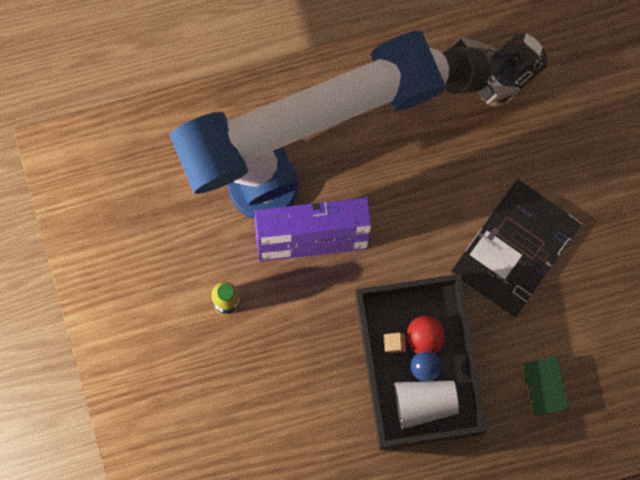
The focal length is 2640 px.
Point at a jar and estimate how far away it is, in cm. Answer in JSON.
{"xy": [516, 64], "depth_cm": 488.8}
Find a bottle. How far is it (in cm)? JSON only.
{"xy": [225, 298], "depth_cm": 489.8}
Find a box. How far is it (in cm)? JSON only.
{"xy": [312, 229], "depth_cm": 478.1}
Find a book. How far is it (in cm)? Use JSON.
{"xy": [516, 247], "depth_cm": 504.2}
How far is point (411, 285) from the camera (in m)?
4.96
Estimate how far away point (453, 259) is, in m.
5.05
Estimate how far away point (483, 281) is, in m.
5.03
